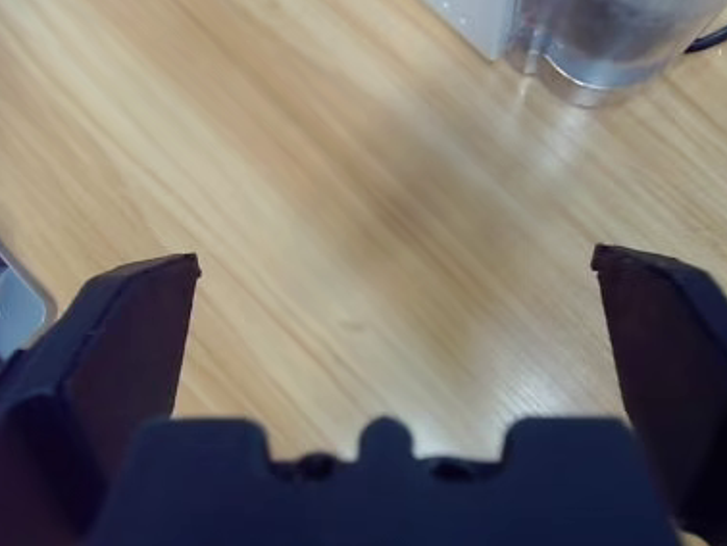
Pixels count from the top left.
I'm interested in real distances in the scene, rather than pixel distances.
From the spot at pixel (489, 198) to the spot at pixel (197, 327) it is seven inches.
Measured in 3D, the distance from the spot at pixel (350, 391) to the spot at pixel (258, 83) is seven inches.
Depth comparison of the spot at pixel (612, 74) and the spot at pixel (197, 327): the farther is the spot at pixel (197, 327).
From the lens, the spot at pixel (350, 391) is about twelve inches away.
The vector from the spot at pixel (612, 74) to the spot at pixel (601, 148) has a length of two inches.
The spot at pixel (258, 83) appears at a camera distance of thirteen inches.
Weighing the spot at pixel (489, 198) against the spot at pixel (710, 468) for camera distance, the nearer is the spot at pixel (710, 468).
